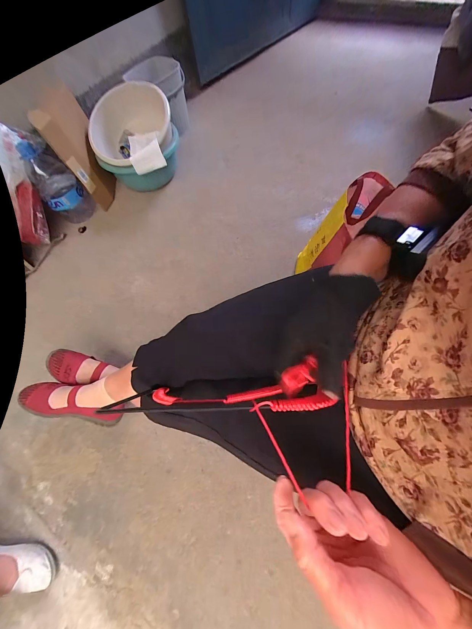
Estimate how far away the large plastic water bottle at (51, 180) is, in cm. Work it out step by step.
Edges: (19, 140), (86, 220)
True size ~ 42.7 cm
Apparent size = sqrt((86 - 19)**2 + (220 - 140)**2) = 104 px
Focal length ~ 250 px
Distance from the camera = focal length * true size / apparent size = 250 * 42.7 / 104 = 102.6 cm
